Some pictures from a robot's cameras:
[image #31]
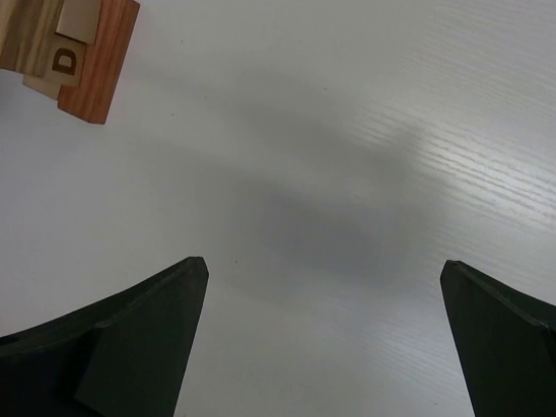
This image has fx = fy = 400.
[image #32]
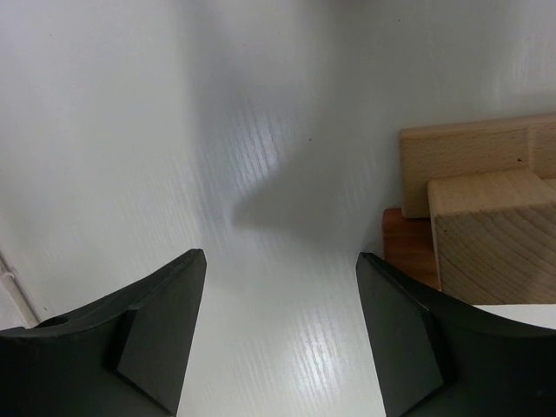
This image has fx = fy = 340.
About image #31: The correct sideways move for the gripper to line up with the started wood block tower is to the left.
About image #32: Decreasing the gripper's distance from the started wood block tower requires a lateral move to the right.
